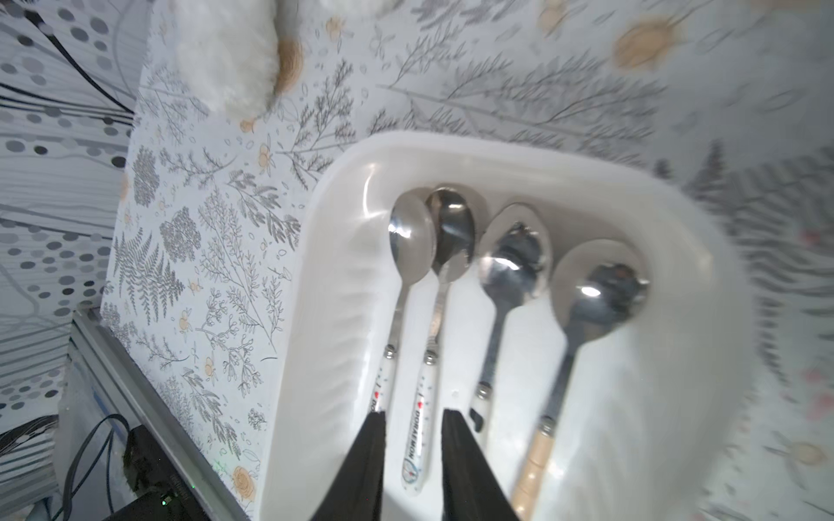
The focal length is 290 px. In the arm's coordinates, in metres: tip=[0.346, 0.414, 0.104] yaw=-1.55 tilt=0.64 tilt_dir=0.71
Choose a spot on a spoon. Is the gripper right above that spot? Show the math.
Spoon: at (597, 288)
Spot straight below the gripper: (475, 356)
Gap right in the image ≈ 0.058 m
Gap up in the image ≈ 0.040 m
Image right, in the arm's axes = (cos(yaw), sin(yaw)) = (cos(-1.55), sin(-1.55)) = (0.021, -1.000)
Image up, in the arm's axes = (-sin(yaw), cos(yaw)) = (1.000, 0.021)
Move = gap right × image right + gap up × image up = 0.058 × (0.021, -1.000) + 0.040 × (1.000, 0.021) = (0.041, -0.057) m
New position = tip + move = (0.346, 0.414) + (0.041, -0.057) = (0.387, 0.357) m
Length of the move = √(0.041² + (-0.057)²) = 0.070 m
Lined up (within 0.02 m)? 0.070 ≥ 0.02, so no
